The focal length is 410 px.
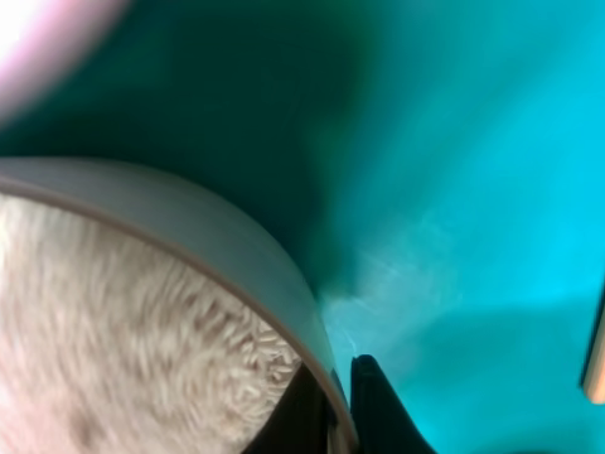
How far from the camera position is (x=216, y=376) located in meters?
0.11

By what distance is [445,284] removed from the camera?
10.6cm

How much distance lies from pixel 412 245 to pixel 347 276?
0.061 ft

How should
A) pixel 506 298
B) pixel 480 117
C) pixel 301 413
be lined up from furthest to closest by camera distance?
pixel 506 298, pixel 480 117, pixel 301 413

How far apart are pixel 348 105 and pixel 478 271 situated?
0.06 meters

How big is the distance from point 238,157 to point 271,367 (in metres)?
0.06

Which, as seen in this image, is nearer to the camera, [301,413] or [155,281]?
[301,413]

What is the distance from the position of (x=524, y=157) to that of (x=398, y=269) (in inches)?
1.58

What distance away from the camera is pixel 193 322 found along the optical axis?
10.6 centimetres

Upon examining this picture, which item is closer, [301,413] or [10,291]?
[301,413]

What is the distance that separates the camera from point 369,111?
0.283ft

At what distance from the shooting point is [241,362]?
0.11 metres

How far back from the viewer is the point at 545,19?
0.249 feet

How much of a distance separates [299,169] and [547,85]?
56mm

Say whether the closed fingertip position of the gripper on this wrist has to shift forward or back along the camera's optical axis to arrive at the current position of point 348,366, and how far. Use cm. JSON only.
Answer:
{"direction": "forward", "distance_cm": 2.5}

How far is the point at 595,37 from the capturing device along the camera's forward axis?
0.08 m

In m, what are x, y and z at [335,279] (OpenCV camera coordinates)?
(0.009, 0.014, 0.106)

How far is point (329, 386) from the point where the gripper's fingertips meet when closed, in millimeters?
23

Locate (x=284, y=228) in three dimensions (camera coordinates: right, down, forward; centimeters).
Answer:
(-0.4, 0.0, 10.0)

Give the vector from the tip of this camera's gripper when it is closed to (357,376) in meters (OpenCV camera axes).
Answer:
(0.002, -0.005, -0.016)

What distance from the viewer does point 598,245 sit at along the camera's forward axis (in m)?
0.10

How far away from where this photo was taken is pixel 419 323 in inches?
4.41

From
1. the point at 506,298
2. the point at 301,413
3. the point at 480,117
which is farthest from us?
the point at 506,298

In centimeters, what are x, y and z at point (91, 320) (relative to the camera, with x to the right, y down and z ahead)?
(-5.2, 2.3, 10.7)

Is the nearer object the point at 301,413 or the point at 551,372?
the point at 301,413

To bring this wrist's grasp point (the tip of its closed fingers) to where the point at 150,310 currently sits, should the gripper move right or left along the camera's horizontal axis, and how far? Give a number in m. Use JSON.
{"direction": "left", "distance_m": 0.046}
